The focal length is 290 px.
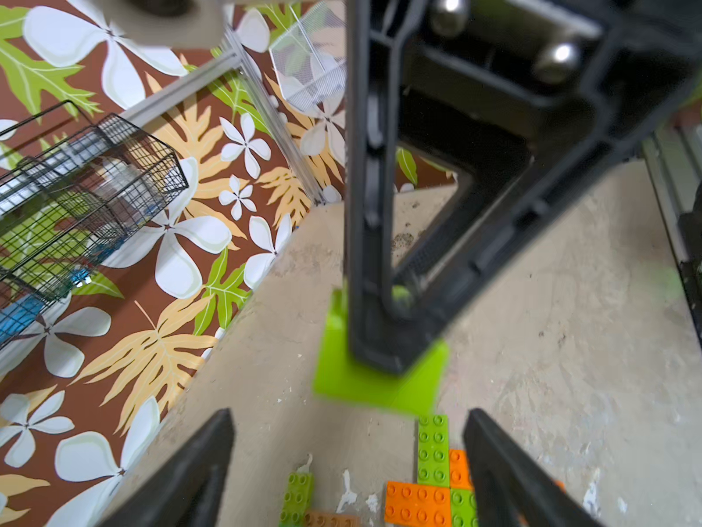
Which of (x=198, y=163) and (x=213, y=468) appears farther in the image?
(x=198, y=163)

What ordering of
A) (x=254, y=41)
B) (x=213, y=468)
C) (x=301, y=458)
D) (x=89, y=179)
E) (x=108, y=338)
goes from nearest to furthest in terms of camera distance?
(x=213, y=468) → (x=301, y=458) → (x=89, y=179) → (x=108, y=338) → (x=254, y=41)

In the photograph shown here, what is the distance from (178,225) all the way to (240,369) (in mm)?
302

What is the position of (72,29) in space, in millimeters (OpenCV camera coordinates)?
(-439, -345, 459)

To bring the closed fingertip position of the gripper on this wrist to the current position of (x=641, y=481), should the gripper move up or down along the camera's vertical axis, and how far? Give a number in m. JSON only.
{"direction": "down", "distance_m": 0.123}

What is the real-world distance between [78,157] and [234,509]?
52.4cm

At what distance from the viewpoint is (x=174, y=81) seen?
1.927 feet

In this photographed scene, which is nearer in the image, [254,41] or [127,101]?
[127,101]

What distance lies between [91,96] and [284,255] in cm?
44.3

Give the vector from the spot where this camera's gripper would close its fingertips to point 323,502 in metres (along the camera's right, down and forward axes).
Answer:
(-0.032, 0.208, 0.248)

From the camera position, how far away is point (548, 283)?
0.40 meters

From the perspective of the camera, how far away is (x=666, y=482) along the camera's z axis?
0.24 metres

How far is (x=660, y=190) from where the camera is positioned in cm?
41.7

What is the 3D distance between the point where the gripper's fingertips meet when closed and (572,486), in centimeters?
29.4

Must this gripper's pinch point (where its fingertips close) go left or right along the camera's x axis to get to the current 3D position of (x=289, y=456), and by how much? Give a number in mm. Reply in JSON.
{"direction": "left", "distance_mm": 83}

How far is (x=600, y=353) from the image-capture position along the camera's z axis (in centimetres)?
32.2

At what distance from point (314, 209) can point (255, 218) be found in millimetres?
173

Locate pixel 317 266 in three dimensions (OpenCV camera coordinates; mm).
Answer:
(-75, 6, 656)

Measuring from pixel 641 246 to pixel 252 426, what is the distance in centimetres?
58.6

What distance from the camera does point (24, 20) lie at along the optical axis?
418 millimetres

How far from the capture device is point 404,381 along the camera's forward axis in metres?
0.07

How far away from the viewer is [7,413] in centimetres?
41.8

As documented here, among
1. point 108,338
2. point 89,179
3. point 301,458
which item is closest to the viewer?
point 301,458

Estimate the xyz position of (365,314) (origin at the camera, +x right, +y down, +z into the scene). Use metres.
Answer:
(0.003, 0.011, 0.066)

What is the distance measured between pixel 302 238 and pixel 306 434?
463 millimetres

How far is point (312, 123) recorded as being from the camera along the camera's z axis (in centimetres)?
75.7

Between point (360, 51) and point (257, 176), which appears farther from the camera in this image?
point (257, 176)
